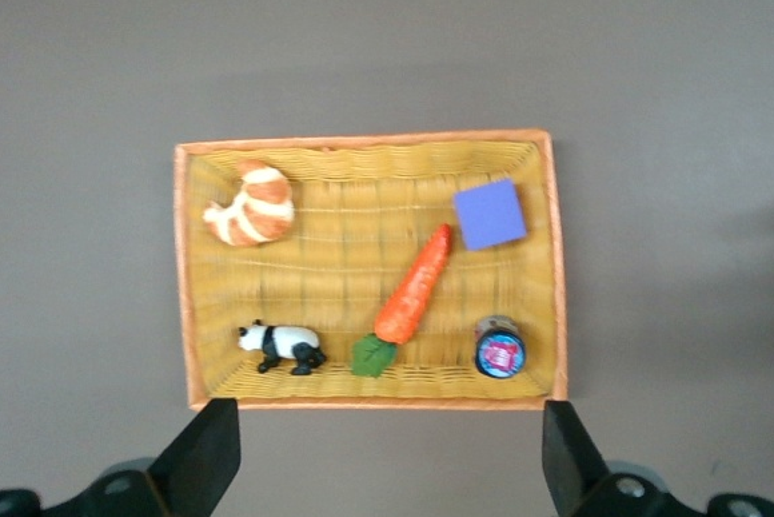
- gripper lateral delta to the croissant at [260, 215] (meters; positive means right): -0.16
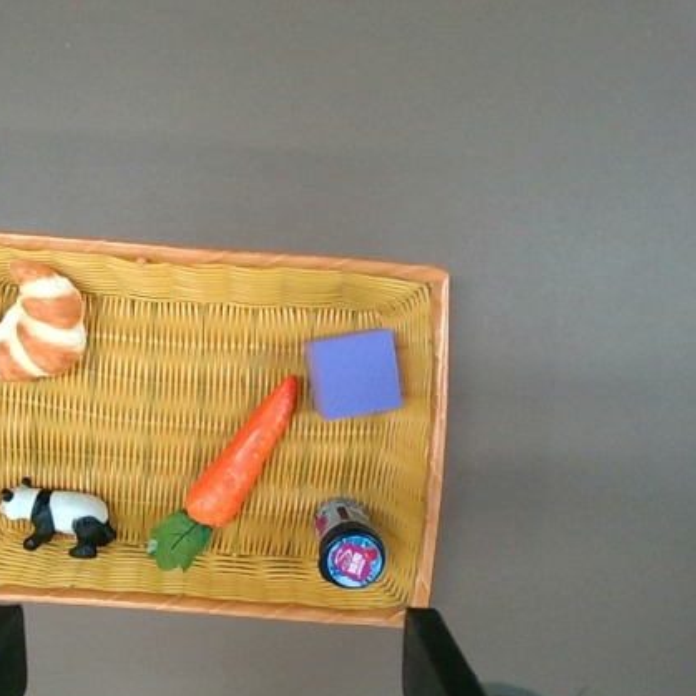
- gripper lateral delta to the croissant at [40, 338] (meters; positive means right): -0.15
